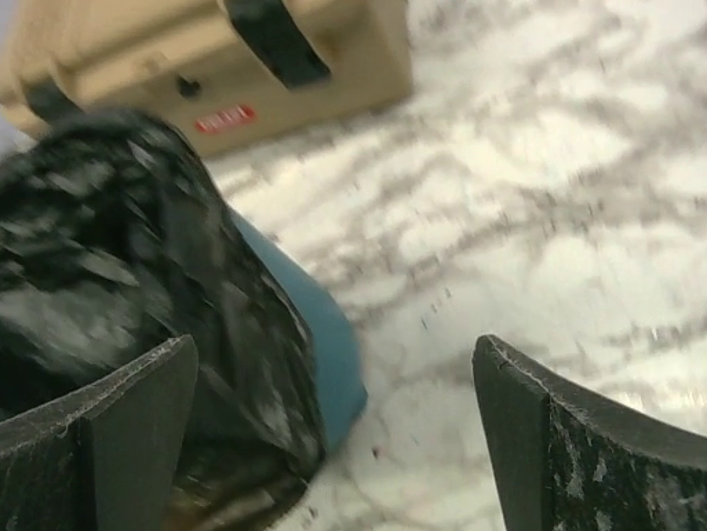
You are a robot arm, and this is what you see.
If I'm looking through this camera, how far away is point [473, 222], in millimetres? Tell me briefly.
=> Seen from the camera, point [473, 222] lies at a depth of 514 millimetres.
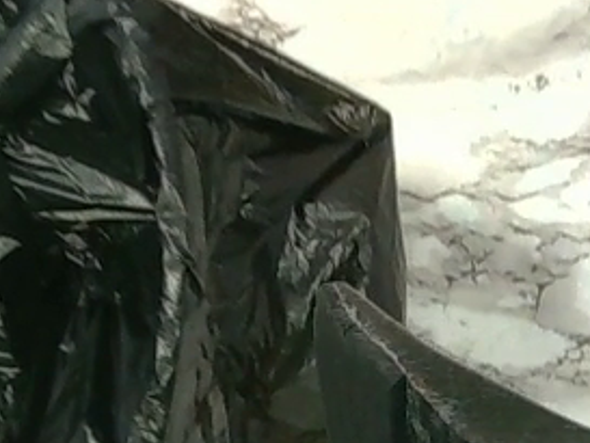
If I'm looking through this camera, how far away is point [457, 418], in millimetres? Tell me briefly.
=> Seen from the camera, point [457, 418] lies at a depth of 89 millimetres.
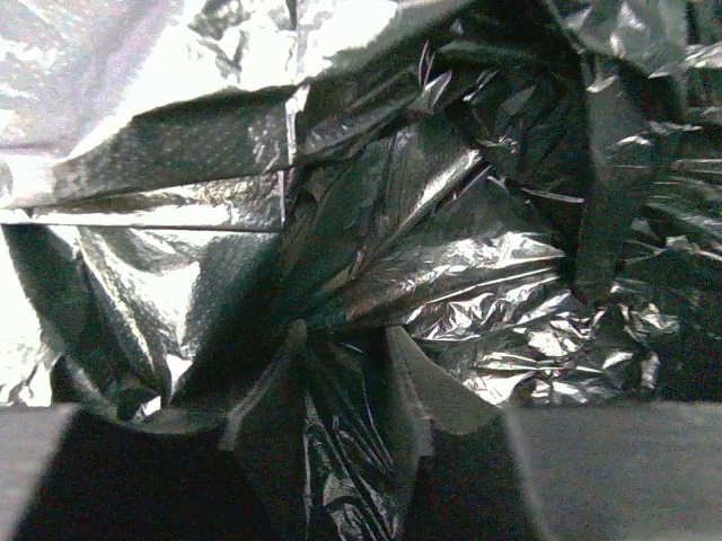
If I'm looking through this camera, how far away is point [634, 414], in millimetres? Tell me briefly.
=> Seen from the camera, point [634, 414] lies at a depth of 32 millimetres.
